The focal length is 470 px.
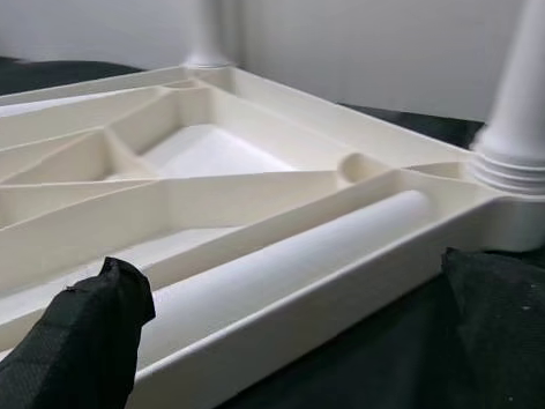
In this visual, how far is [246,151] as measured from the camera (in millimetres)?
386

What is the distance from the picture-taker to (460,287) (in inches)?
3.87

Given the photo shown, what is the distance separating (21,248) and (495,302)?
22.3cm

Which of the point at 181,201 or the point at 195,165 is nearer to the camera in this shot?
the point at 181,201

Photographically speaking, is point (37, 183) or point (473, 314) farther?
point (37, 183)

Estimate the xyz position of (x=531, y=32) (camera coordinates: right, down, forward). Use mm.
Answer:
(126, -83, 237)

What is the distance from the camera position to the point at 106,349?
0.258 ft

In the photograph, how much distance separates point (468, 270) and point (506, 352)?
1.9 cm

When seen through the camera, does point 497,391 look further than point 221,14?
No

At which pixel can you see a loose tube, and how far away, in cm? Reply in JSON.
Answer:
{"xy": [274, 275], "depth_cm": 20.0}

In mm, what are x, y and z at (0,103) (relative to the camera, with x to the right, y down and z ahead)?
(-223, -83, 392)

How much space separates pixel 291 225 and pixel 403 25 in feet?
1.161

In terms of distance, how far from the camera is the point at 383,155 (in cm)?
32.9

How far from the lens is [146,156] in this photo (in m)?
0.378

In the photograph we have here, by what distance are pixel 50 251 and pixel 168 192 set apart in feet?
0.230

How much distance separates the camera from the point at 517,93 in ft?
0.811

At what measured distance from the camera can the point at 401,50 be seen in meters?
0.514

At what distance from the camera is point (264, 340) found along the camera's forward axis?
0.178 meters
